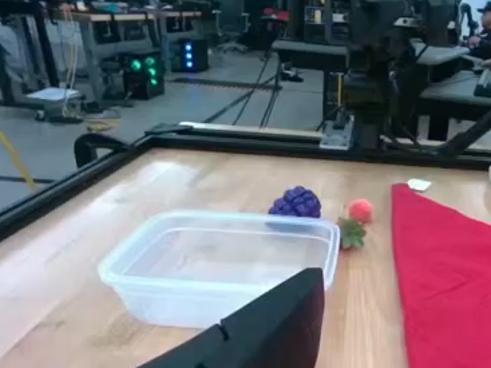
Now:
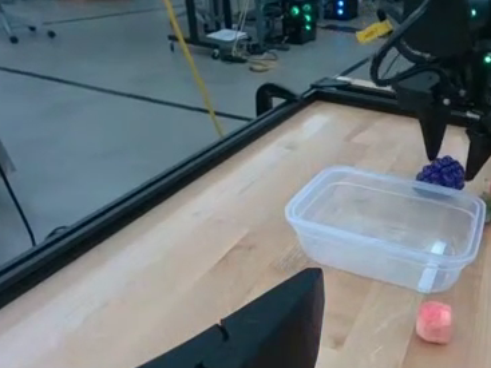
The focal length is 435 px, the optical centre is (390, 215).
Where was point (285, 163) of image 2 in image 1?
[112, 219]
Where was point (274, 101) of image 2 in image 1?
[99, 152]
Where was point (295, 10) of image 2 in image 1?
[136, 64]
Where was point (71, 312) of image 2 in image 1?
out of view
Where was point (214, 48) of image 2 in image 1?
[38, 110]
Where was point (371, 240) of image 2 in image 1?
[210, 285]
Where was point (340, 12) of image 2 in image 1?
[189, 65]
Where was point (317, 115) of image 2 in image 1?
[154, 164]
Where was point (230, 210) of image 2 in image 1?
[33, 283]
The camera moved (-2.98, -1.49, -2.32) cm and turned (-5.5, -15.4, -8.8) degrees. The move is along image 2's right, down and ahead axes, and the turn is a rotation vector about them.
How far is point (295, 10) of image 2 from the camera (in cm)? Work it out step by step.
Match in image 1: (136, 64)
Lens distortion: small
With the camera's turn undone = (136, 64) rotated by (5.5, 15.4, 8.8) degrees = (294, 7)
Parallax in y = 7 - 10 = -3 px, too small to triangulate
Estimated depth ≈ 435.5 cm
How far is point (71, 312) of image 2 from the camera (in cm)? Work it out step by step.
Match in image 1: out of view, so can't triangulate
Estimated depth ≈ 32.6 cm
